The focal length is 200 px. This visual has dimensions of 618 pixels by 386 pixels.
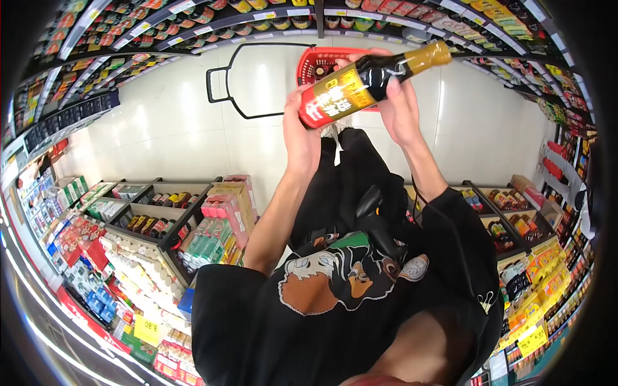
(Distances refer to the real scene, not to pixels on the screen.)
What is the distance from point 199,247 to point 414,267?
1011 mm

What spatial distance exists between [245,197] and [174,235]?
1.730 feet

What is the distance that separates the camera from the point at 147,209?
47.46 inches

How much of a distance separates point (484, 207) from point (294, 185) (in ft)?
5.061

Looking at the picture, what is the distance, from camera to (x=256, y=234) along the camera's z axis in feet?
1.227

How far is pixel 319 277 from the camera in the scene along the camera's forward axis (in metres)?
0.243

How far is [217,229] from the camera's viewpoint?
1.025 m

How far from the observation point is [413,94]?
0.736 ft

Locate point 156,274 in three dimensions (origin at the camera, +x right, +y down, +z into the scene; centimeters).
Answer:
(-77.5, 46.3, 76.3)

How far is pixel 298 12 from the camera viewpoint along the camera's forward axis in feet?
1.849

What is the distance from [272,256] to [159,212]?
4.247ft

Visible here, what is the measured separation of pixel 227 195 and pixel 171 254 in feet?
1.696

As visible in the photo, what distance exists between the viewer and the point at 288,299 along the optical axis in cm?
21.4

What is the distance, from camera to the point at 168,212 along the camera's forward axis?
121.1 cm

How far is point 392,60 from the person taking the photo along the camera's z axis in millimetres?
202

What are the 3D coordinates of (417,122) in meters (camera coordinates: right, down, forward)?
(0.165, -0.093, 0.238)

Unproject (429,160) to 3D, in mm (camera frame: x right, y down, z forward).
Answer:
(209, -44, 275)
